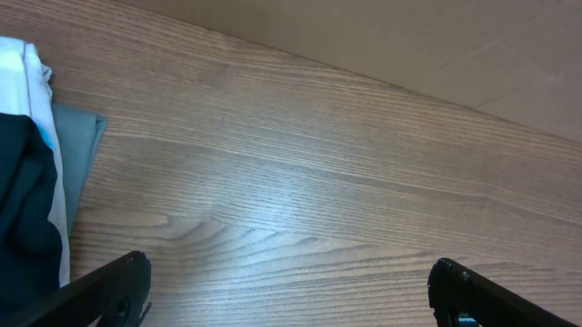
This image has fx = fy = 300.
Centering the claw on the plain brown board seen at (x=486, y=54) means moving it ten inches to the right and one inch up.
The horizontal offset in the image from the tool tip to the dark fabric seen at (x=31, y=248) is eight inches to the left.
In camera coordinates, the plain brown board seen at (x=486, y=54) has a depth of fifteen inches.
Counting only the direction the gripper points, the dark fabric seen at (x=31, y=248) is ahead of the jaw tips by four inches.
